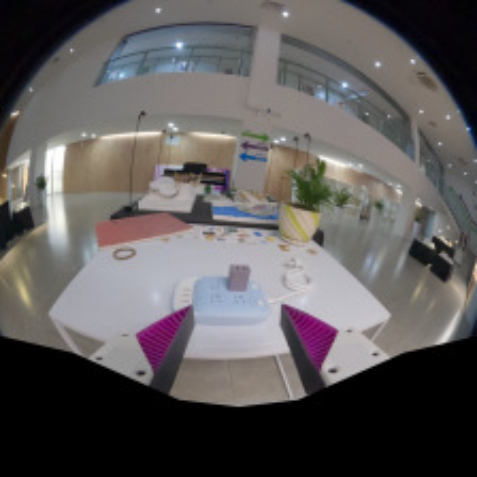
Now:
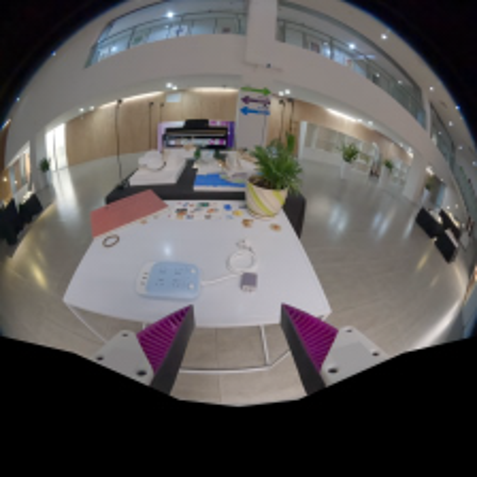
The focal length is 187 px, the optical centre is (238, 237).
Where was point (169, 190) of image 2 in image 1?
[185, 217]
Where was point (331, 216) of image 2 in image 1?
hidden
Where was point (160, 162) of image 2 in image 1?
[173, 190]
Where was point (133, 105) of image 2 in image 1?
[132, 142]
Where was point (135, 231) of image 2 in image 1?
[156, 246]
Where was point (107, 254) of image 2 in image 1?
[120, 267]
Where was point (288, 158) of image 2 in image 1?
[321, 182]
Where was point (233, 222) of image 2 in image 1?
[269, 246]
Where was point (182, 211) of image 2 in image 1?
[209, 234]
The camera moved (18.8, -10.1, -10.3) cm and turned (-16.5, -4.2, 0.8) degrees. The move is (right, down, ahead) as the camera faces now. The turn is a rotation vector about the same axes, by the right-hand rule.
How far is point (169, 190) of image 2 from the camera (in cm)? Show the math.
In image 1: (185, 217)
Lens distortion: too large to triangulate
Depth ≈ 100.2 cm
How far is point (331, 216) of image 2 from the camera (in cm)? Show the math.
In image 1: hidden, so can't triangulate
Depth ≈ 264.5 cm
